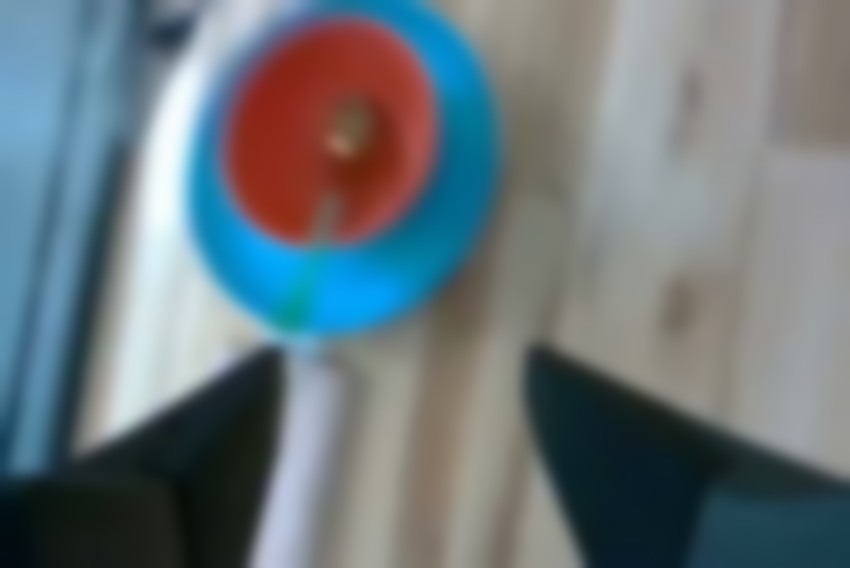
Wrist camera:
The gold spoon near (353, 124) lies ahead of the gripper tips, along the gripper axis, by twenty-nine centimetres.
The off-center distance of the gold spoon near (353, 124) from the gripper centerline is two centimetres to the left.
